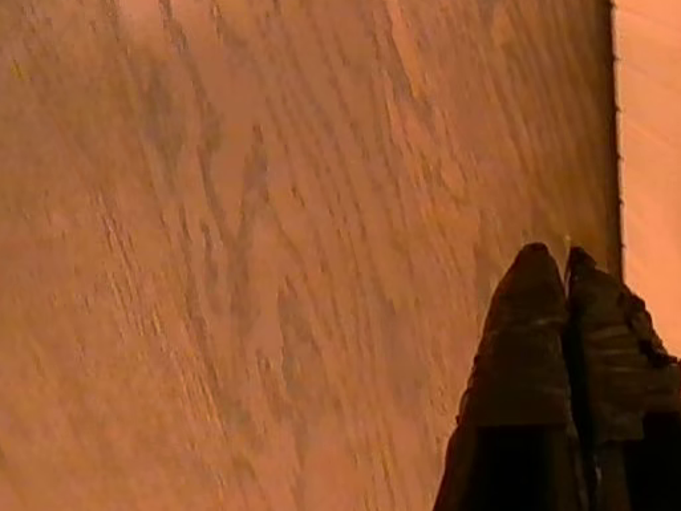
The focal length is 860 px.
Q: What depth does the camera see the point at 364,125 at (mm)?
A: About 500mm.
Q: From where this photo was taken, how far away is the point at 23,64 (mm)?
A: I'd say 482mm.
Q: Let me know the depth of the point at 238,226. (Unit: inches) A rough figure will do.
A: Roughly 20in from the viewpoint.
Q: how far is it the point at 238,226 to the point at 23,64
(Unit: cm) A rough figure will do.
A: Just about 14cm.
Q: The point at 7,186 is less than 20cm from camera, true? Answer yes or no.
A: no
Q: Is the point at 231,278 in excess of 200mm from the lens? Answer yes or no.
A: yes
